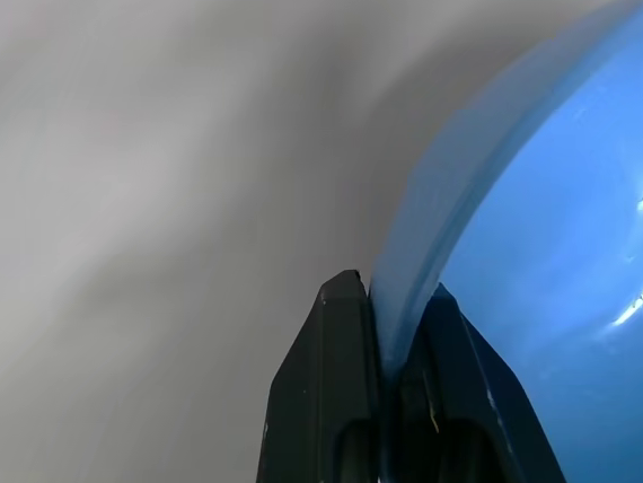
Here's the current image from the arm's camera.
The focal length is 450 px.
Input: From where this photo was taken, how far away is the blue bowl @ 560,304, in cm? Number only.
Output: 12.8
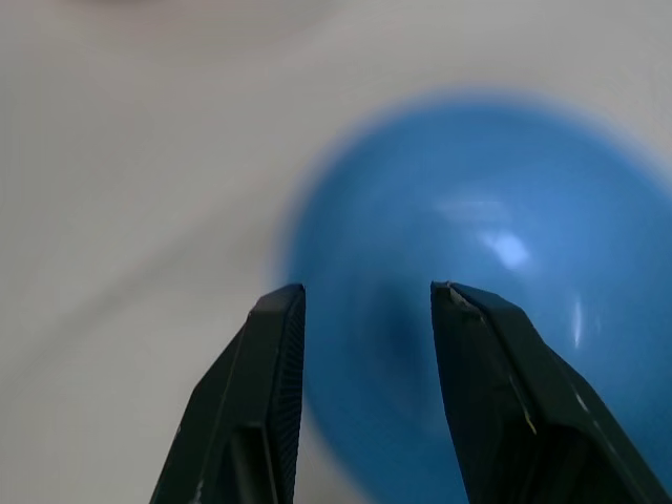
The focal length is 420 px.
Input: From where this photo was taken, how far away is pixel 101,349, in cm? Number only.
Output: 15.4
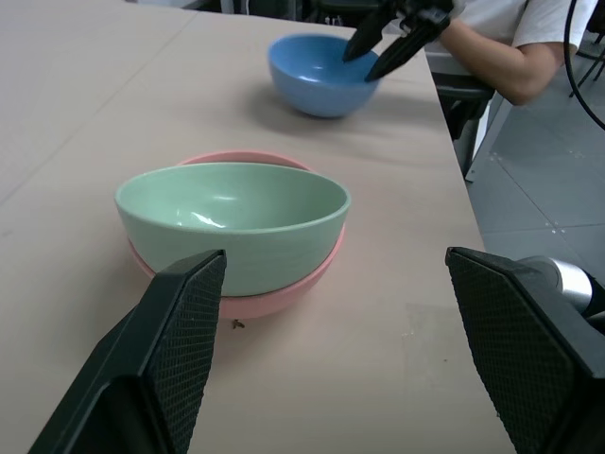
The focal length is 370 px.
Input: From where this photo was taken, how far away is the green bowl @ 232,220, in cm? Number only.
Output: 27.2
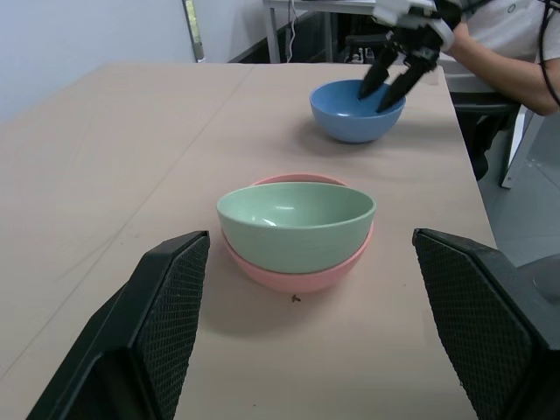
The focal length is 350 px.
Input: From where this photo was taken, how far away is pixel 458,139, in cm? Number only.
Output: 47.7
